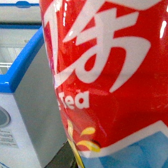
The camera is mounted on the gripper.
Say whether the spot at pixel (20, 140) is located less than 60 centimetres from the camera that shot this. Write 1 for yes and 0 for no.
Answer: 1
how far apart the spot at pixel (21, 148) and the spot at pixel (21, 90)
In cm, please. Leave out the unit.
Answer: 16.6
Could you estimate how far the spot at pixel (11, 130) is from the camera? In cm, please. Leave out the unit.
Answer: 39.1
Estimate how far from the lens the spot at pixel (11, 127) is. In cm, please. Leave out the unit.
Answer: 38.6
depth from camera for the spot at pixel (5, 110)
In cm, please. Leave out the unit.
Answer: 35.9
